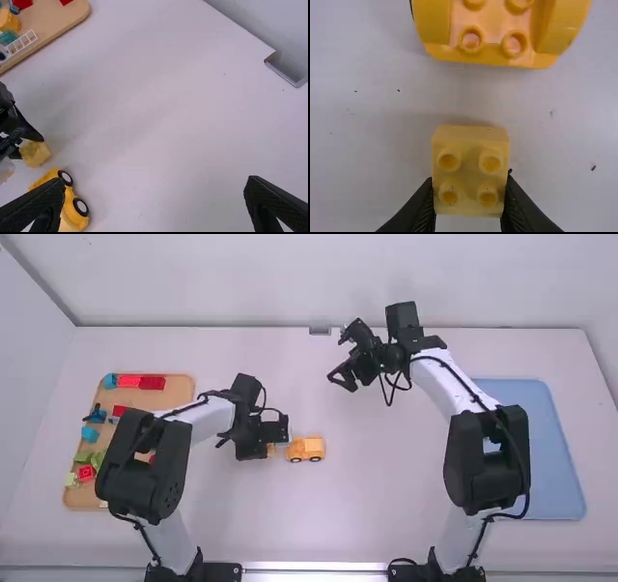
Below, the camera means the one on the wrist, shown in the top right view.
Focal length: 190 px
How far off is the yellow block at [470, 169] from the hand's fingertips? roughly 2.0 centimetres
